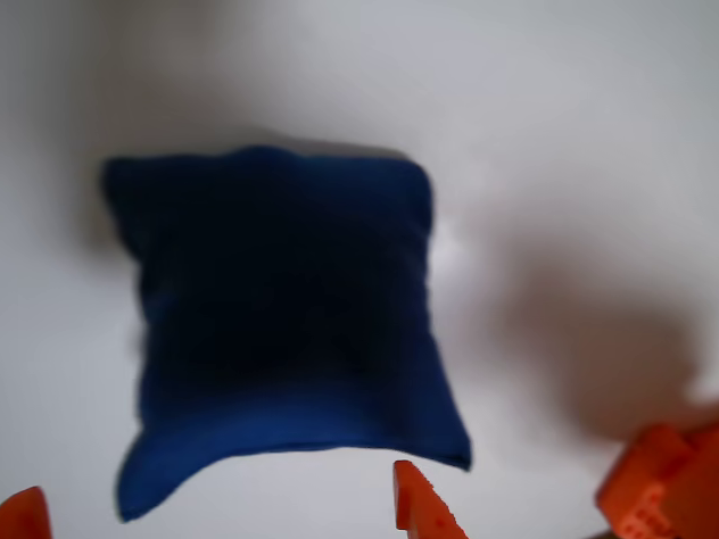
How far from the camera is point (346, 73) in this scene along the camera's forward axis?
139 mm

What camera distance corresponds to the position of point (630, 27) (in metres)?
0.143

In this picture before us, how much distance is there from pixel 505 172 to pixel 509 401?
123 mm

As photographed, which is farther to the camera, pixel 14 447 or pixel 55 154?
pixel 14 447

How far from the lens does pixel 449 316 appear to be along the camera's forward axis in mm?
183

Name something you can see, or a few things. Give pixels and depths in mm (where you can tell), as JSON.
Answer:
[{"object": "white table", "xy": [588, 133], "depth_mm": 156}, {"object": "blue bag", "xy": [281, 326]}]

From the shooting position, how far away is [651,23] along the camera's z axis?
0.143 metres

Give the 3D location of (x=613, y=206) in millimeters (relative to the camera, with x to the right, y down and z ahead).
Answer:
(109, -27, 171)

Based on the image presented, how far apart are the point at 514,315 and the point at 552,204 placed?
0.178ft

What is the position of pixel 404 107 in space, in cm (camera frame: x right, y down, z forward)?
(1.6, -5.9, 14.5)

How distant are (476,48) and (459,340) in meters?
0.122

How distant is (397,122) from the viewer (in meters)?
0.147

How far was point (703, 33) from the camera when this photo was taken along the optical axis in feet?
0.478

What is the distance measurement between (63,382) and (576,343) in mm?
245

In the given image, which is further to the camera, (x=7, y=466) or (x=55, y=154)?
(x=7, y=466)

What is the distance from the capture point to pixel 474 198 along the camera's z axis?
0.162 meters

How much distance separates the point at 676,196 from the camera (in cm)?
17.2
